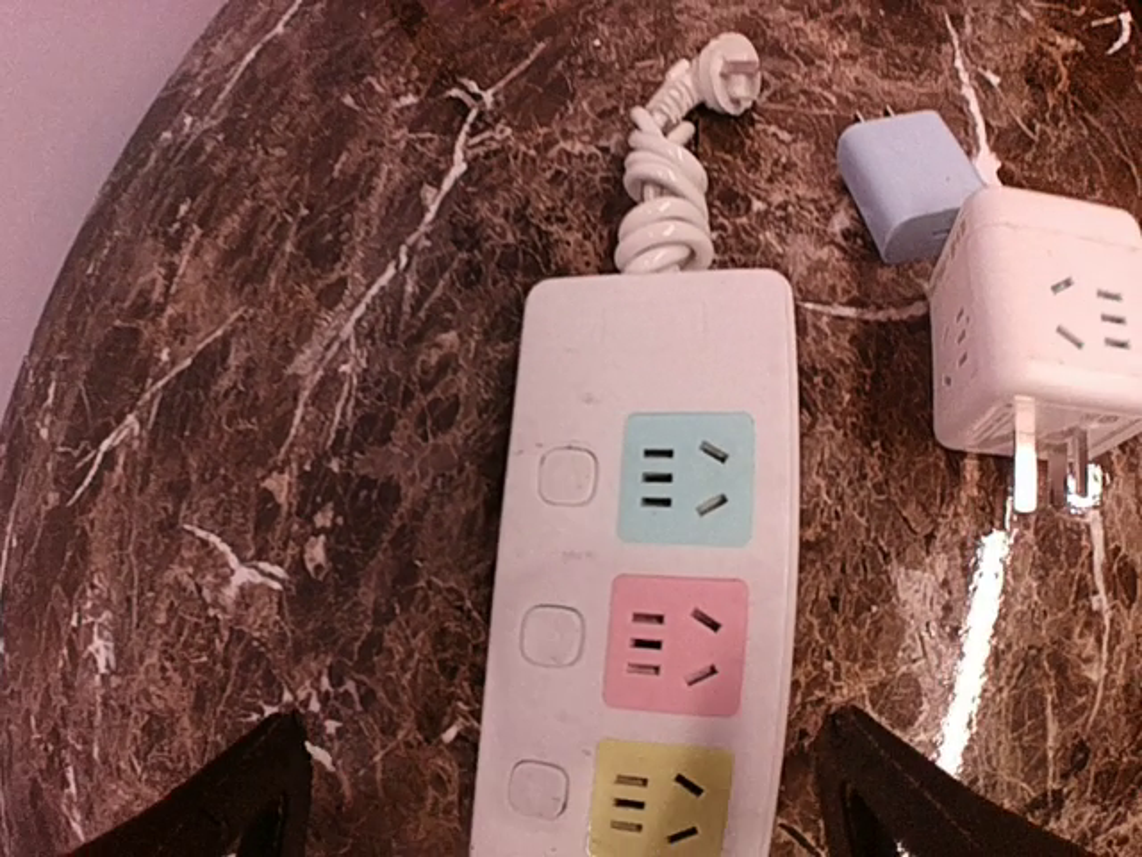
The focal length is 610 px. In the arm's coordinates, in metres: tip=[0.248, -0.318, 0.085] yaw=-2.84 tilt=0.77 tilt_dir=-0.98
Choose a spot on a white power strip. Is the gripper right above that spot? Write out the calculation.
White power strip: pixel (639, 659)
Going straight down, the gripper lands at: (625, 712)
Gap right in the picture ≈ 0.003 m
Gap up in the picture ≈ 0.014 m
Picture right, in the arm's axes = (cos(yaw), sin(yaw)) = (cos(-2.84), sin(-2.84)) = (-0.955, -0.297)
Picture up, in the arm's axes = (-sin(yaw), cos(yaw)) = (0.297, -0.955)
Move = gap right × picture right + gap up × picture up = 0.003 × (-0.955, -0.297) + 0.014 × (0.297, -0.955) = (0.001, -0.014) m
Goal = tip + move = (0.248, -0.318) + (0.001, -0.014) = (0.249, -0.332) m
Length of the move = √(0.001² + (-0.014)²) = 0.014 m
Lined up (within 0.02 m)? 0.014 < 0.02, so yes
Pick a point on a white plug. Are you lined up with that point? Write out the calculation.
White plug: pixel (1037, 281)
Going straight down, the gripper lands at: (625, 712)
Gap right in the picture ≈ 0.109 m
Gap up in the picture ≈ 0.089 m
Picture right, in the arm's axes = (cos(yaw), sin(yaw)) = (cos(-2.84), sin(-2.84)) = (-0.955, -0.297)
Picture up, in the arm's axes = (-sin(yaw), cos(yaw)) = (0.297, -0.955)
Move = gap right × picture right + gap up × picture up = 0.109 × (-0.955, -0.297) + 0.089 × (0.297, -0.955) = (-0.078, -0.117) m
Goal = tip + move = (0.248, -0.318) + (-0.078, -0.117) = (0.170, -0.435) m
Length of the move = √((-0.078)² + (-0.117)²) = 0.141 m
Lined up (within 0.02 m)? 0.141 ≥ 0.02, so no
